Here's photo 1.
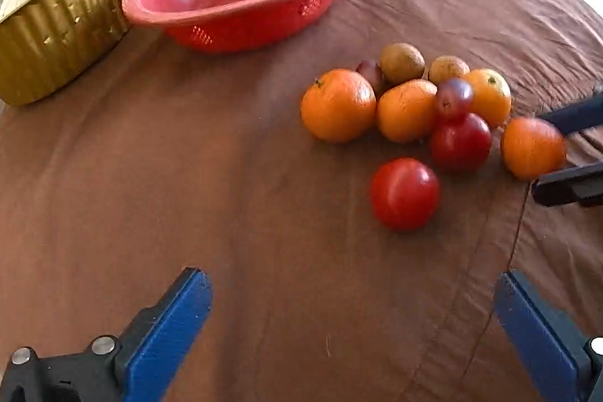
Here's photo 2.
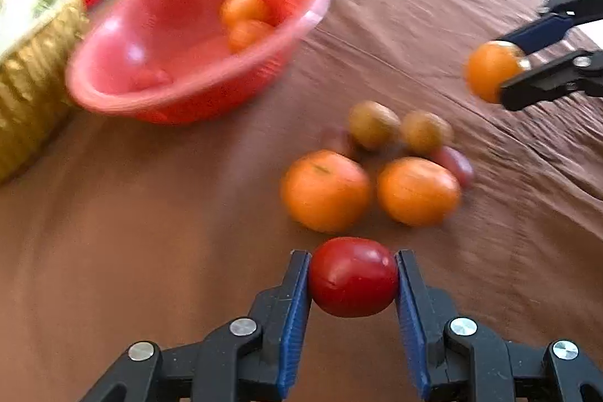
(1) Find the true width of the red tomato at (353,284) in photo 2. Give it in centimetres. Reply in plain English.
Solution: The breadth of the red tomato at (353,284) in photo 2 is about 2.9 centimeters.
